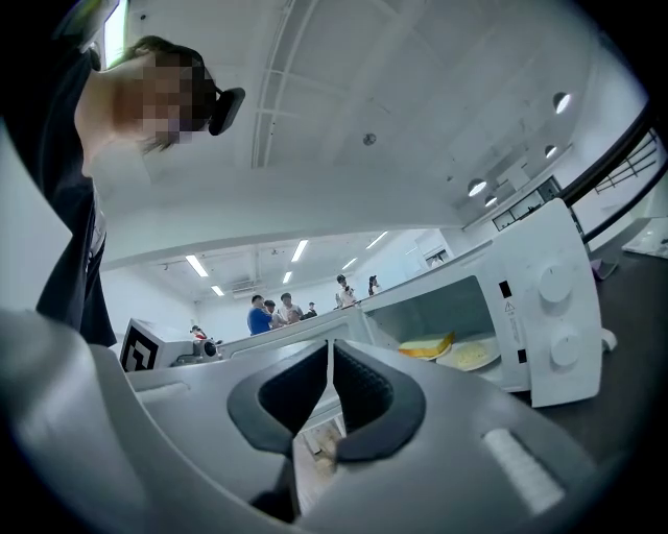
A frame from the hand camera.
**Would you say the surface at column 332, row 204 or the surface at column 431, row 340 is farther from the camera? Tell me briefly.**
the surface at column 332, row 204

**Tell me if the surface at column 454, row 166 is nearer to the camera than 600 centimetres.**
Yes.

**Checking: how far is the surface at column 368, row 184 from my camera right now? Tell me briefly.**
Its depth is about 297 centimetres.

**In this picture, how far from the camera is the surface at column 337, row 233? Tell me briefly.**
I'd say 253 centimetres.

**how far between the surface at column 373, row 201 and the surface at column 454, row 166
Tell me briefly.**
Just about 267 centimetres.

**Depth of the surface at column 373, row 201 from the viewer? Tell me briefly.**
287 centimetres from the camera.

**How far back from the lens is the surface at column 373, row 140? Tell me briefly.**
Its depth is about 182 centimetres.

